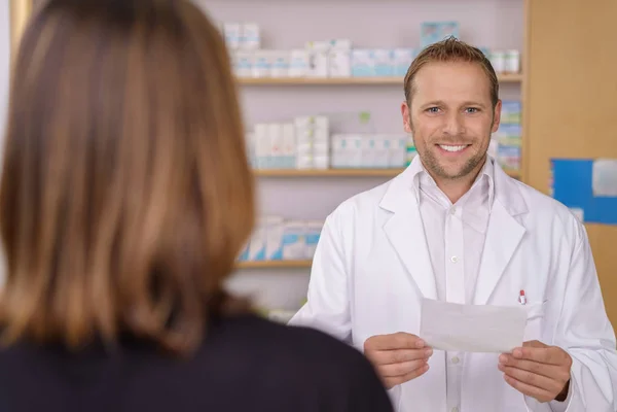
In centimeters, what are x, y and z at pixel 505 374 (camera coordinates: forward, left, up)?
(173, -48, -41)

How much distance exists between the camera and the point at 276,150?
4.09 metres

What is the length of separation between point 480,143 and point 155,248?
158 centimetres

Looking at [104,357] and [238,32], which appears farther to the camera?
[238,32]

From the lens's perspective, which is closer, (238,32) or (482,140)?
(482,140)

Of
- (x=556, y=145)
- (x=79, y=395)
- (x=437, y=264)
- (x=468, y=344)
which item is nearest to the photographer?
(x=79, y=395)

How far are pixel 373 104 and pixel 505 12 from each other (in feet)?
3.19

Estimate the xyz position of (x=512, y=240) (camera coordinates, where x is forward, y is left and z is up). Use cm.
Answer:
(208, -60, -10)

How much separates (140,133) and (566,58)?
373 cm

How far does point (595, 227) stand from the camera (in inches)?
156

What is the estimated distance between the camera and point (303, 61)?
4062 mm

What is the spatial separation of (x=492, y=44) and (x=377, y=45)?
2.29ft

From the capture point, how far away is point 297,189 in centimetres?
441

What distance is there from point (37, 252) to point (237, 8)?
3.86 meters

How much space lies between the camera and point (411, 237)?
6.95ft

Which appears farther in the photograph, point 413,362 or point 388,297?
point 388,297

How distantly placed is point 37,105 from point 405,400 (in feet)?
5.08

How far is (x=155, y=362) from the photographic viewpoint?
71cm

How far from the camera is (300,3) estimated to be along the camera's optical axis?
14.3ft

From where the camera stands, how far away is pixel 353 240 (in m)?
2.19

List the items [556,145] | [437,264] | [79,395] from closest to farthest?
[79,395] → [437,264] → [556,145]

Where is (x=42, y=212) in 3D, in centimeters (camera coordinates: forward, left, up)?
(71, 27, -1)

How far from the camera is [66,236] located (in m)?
0.71
